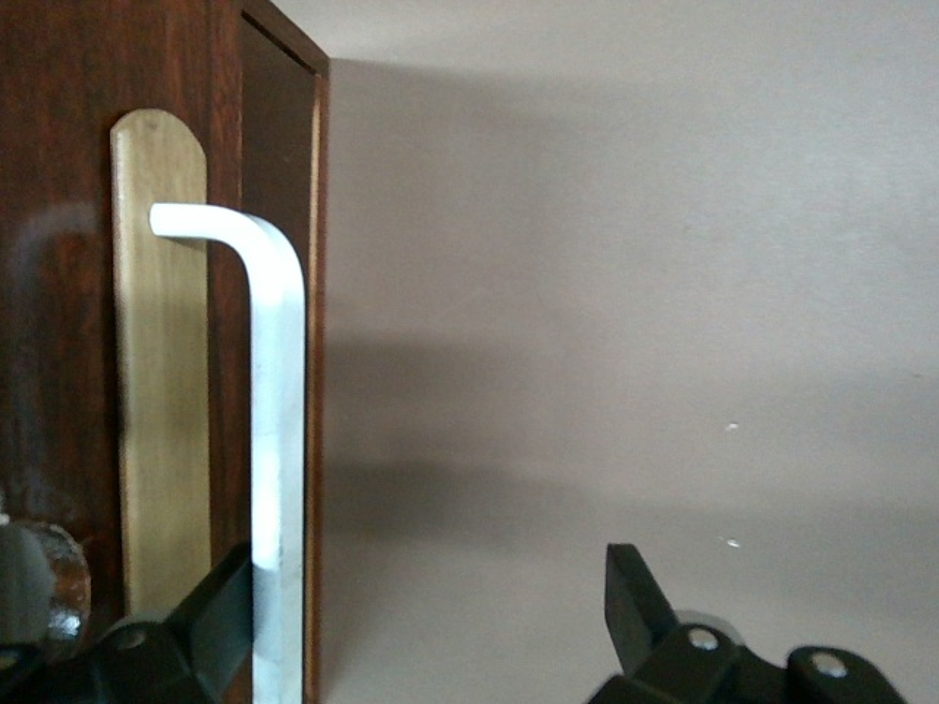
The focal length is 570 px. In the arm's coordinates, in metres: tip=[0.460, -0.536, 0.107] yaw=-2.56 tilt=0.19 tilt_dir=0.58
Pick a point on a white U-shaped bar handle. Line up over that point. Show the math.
White U-shaped bar handle: at (275, 277)
Spot straight below the gripper: (498, 463)
Gap right in the image ≈ -0.024 m
Gap up in the image ≈ 0.084 m
Image right, in the arm's axes = (cos(yaw), sin(yaw)) = (cos(-2.56), sin(-2.56)) = (-0.836, -0.549)
Image up, in the arm's axes = (-sin(yaw), cos(yaw)) = (0.549, -0.836)
Move = gap right × image right + gap up × image up = -0.024 × (-0.836, -0.549) + 0.084 × (0.549, -0.836) = (0.066, -0.057) m
Goal = tip + move = (0.460, -0.536) + (0.066, -0.057) = (0.526, -0.593) m
Length of the move = √(0.066² + (-0.057)²) = 0.087 m
Lined up before moving (within 0.02 m)? 0.087 ≥ 0.02, so no
